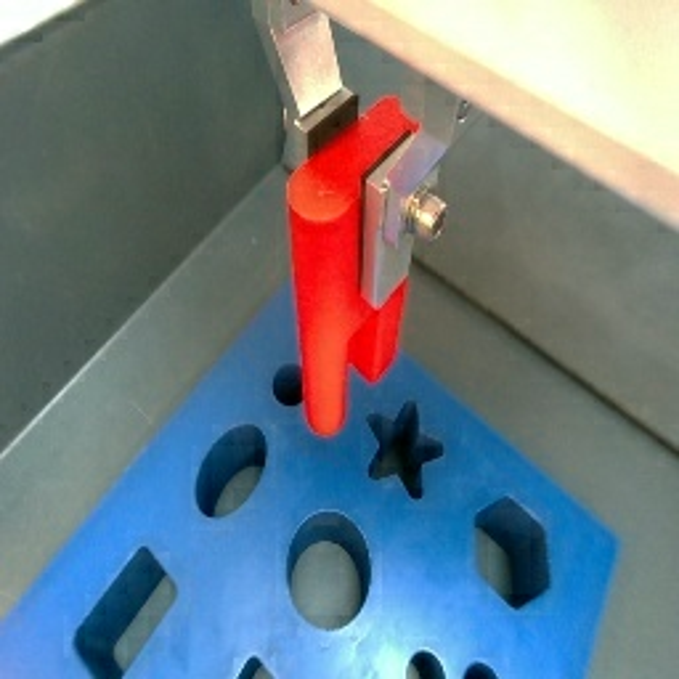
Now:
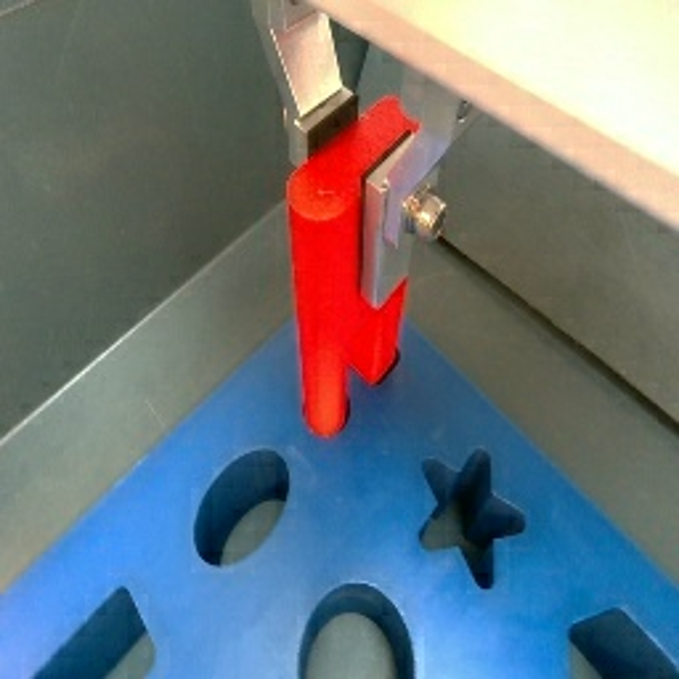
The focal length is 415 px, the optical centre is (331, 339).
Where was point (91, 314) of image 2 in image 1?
[73, 332]
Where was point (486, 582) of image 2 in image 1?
[417, 494]
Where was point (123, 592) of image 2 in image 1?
[143, 551]
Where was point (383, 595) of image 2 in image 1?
[344, 517]
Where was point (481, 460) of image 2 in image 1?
[411, 408]
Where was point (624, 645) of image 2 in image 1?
[513, 521]
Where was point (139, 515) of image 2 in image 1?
[148, 491]
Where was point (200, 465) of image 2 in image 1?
[193, 445]
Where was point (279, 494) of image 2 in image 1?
[257, 460]
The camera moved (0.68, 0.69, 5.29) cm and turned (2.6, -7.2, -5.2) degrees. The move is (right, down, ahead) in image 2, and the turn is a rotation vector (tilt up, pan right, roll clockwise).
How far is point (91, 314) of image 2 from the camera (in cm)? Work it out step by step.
Same point in image 1: (73, 332)
Lens distortion: small
Corrected for the turn = (73, 332) rotated by (-2.6, 7.2, 5.2) degrees = (141, 331)
Disparity in x = 141 - 91 = 50 px
Pixels from centre = 141 - 331 = -190 px
Depth = (focal length · move right - pixels from centre · move ahead) / disparity = (415 · 0.68 - (-190) · 5.29) / 50 = (282.2 - (-1005.1)) / 50 = 1287.3 / 50 = 25.7 cm
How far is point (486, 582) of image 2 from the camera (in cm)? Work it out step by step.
Same point in image 1: (417, 494)
Lens distortion: small, but non-square pixels can throw off triangulation
Depth ≈ 17.1 cm
